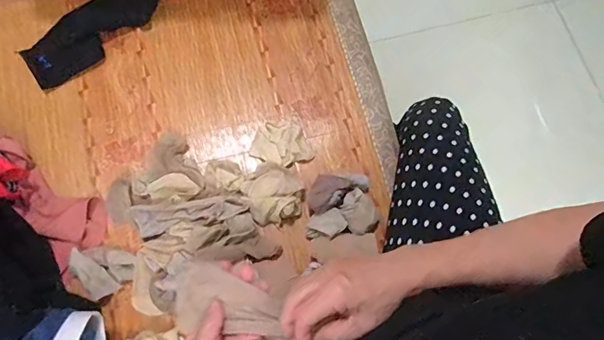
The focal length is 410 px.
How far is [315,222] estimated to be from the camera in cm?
58.5

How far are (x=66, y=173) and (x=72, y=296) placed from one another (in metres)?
0.182

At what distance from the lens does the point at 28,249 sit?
1.773 feet

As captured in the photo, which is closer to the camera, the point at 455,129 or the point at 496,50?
the point at 455,129

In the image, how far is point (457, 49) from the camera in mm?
1284

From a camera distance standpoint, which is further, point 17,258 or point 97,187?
point 97,187

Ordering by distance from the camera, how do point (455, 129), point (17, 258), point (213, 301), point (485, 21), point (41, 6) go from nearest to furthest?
point (213, 301)
point (17, 258)
point (455, 129)
point (41, 6)
point (485, 21)

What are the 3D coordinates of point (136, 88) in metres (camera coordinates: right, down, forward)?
(-0.264, -0.131, 0.657)

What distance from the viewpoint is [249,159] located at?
2.084 ft

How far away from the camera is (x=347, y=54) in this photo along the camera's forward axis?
2.249 feet

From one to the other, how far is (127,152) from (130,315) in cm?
23.8

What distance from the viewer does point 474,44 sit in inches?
48.03

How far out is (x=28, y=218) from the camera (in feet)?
1.915

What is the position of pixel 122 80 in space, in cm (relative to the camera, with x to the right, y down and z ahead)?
(-28.8, -14.4, 66.0)

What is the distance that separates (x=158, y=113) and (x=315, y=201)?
0.288 m

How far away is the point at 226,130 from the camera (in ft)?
2.125

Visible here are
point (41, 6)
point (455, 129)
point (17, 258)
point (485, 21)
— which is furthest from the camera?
point (485, 21)

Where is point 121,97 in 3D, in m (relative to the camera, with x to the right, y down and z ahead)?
(-0.287, -0.116, 0.653)

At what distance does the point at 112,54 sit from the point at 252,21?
23.5 cm

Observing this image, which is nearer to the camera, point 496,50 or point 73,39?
point 73,39

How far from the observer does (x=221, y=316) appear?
1.428ft

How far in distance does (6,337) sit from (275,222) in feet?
1.107

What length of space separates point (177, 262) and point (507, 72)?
1070mm
